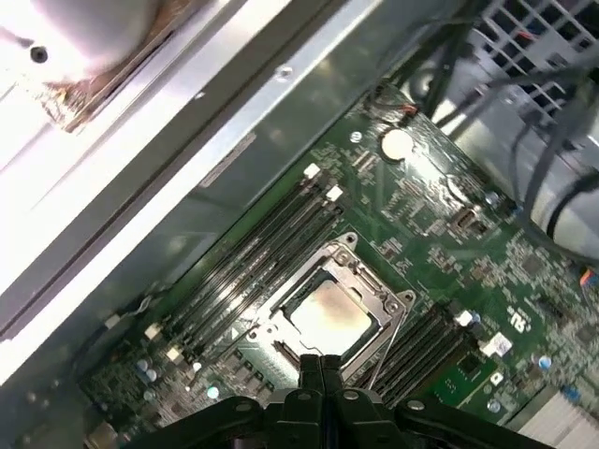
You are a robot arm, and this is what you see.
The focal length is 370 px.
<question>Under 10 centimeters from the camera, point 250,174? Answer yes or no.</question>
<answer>no</answer>
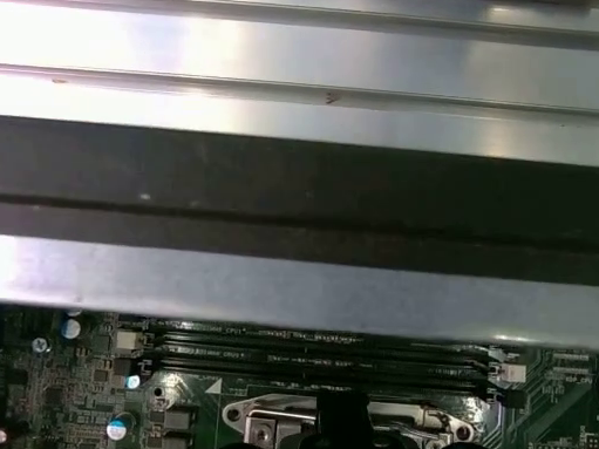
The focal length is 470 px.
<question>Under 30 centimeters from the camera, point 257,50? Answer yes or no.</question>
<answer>yes</answer>
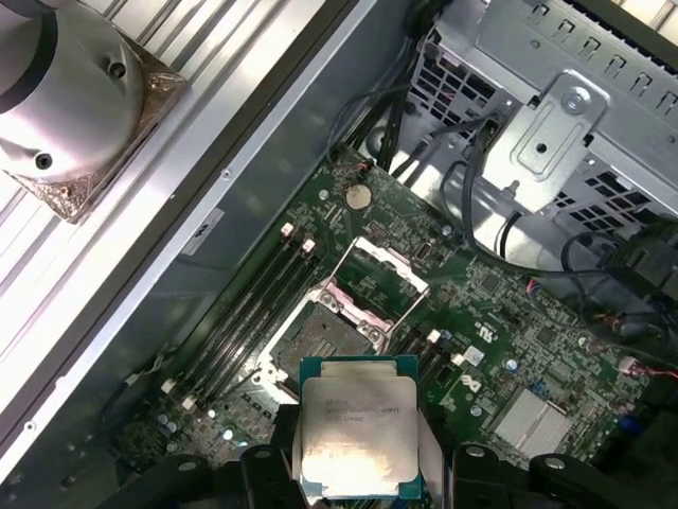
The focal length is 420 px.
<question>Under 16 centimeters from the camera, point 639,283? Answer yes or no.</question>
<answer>no</answer>
